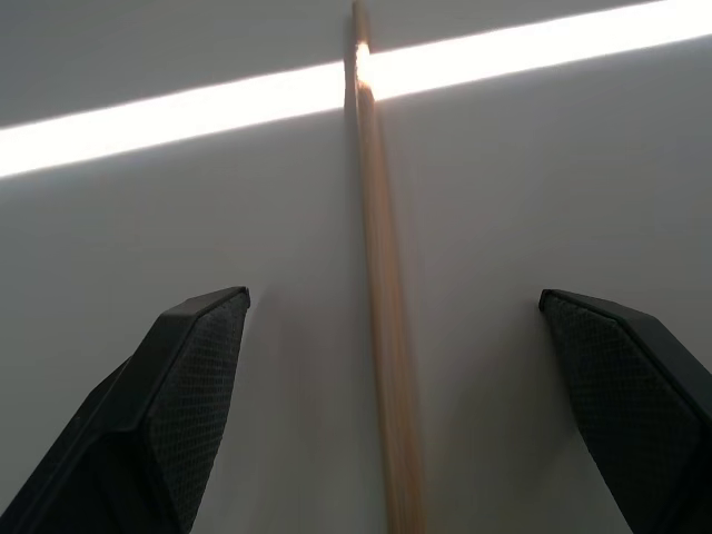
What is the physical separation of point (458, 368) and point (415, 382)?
0.42 inches

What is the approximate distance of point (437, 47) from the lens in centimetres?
15.0

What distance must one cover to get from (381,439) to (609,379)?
44mm

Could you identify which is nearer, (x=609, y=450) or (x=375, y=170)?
(x=609, y=450)

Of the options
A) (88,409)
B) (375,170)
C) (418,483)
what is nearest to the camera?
(88,409)

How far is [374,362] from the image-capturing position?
98 mm

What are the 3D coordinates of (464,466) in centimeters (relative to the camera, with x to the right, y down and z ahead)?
(2.1, 4.0, 8.6)

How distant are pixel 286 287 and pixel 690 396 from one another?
3.22 inches

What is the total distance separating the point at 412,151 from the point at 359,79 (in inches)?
1.26

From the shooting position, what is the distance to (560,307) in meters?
0.091

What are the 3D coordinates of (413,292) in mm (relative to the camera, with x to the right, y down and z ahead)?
(14, 6, 105)

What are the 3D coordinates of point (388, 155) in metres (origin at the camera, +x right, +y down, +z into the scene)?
(0.009, -0.033, 0.128)

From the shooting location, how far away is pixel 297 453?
3.55 inches

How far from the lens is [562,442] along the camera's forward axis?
89 mm

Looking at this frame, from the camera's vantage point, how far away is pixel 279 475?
88mm

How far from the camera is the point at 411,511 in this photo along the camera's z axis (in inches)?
3.16

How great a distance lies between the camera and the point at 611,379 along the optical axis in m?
0.074

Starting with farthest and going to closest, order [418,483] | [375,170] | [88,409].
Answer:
[375,170] → [418,483] → [88,409]

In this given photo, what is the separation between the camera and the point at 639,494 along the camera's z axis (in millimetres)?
67

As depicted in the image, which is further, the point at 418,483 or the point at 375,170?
the point at 375,170

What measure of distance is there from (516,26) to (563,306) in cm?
11.2
